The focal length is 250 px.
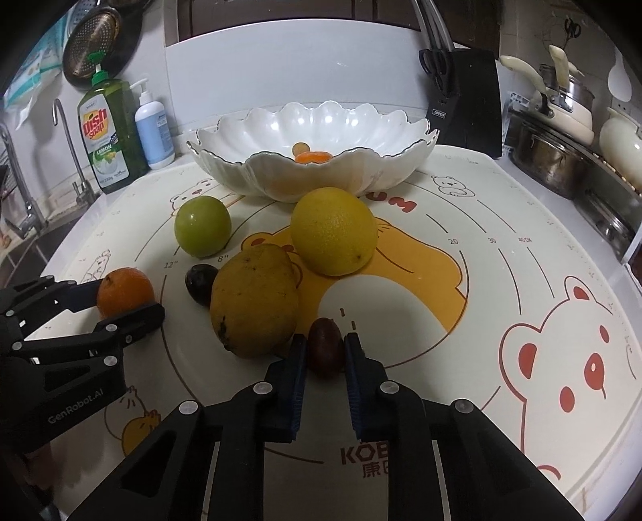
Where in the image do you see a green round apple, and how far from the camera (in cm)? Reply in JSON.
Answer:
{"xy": [203, 225], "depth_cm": 16.2}

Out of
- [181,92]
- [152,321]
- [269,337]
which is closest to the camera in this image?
[269,337]

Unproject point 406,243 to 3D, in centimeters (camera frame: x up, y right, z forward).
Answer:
(2.6, 6.7, 19.3)

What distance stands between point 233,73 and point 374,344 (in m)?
0.492

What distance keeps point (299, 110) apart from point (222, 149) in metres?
0.152

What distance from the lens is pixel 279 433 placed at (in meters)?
0.061

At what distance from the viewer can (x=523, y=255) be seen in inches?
7.30

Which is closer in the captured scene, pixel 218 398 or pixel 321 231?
pixel 218 398

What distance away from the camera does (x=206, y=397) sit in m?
0.110

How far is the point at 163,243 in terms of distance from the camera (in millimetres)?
202

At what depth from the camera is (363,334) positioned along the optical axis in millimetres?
138

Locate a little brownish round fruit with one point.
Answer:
[300, 148]

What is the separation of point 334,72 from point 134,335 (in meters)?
0.497

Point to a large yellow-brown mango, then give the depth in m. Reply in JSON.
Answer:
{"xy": [255, 301], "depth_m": 0.110}

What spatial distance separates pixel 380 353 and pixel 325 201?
0.303 ft

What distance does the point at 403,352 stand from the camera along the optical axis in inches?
5.08

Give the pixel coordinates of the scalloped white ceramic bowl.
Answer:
(225, 158)

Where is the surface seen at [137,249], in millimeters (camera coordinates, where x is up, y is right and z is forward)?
(27, -188, 197)

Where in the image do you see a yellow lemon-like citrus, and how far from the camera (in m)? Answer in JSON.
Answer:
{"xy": [334, 231], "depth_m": 0.136}

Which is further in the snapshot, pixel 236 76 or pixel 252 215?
pixel 236 76

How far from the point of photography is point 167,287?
0.163m

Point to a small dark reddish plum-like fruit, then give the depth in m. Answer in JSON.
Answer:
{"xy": [326, 347], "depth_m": 0.111}

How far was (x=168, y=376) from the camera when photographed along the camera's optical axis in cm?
11.6
